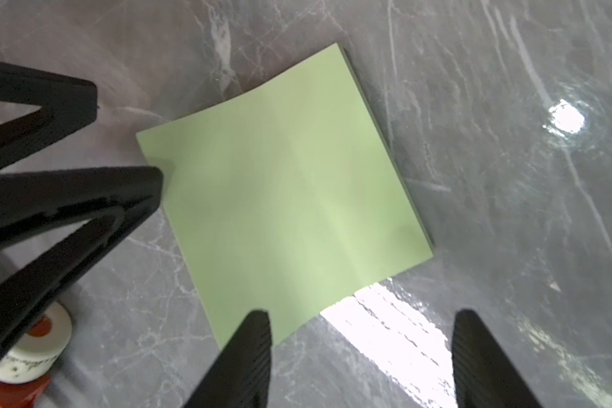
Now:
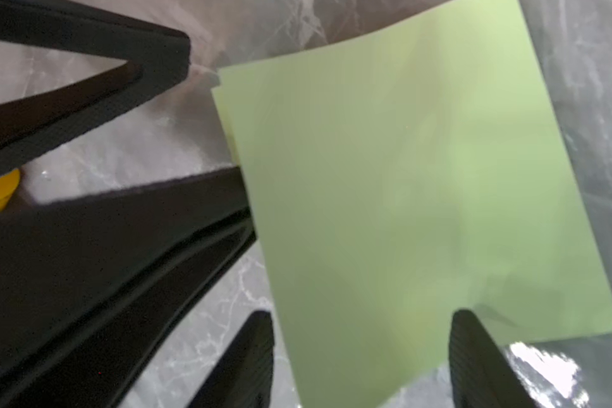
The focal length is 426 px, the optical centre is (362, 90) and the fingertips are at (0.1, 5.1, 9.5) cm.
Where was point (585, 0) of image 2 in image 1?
[407, 54]
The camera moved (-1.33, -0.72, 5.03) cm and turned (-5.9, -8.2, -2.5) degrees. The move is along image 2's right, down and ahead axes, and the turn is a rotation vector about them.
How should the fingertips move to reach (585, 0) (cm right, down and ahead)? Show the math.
Same point in image 1: (407, 54)
Lens distortion: small
With the camera's turn undone = (407, 54) rotated by (5.9, 8.2, 2.5) degrees = (474, 11)
Shift in x = 474 - 585 = -111 px
Pixels from centre = 474 - 362 = 112 px
Depth = (focal length * move right - pixels from centre * move ahead) / shift = (426 * (-1.33) - 112 * 5.03) / (-111) = (-566.58 - 563.36) / (-111) = -1129.94 / (-111) = 10.2 cm
Right of the camera: about 5.4 cm
Down from the camera: about -2.0 cm
From the fingertips = (right, down, depth) - fingertips = (5.4, -2.0, 10.2) - (0.1, 5.1, 9.5) = (5.3, -7.1, 0.7) cm
Between the fingers? no
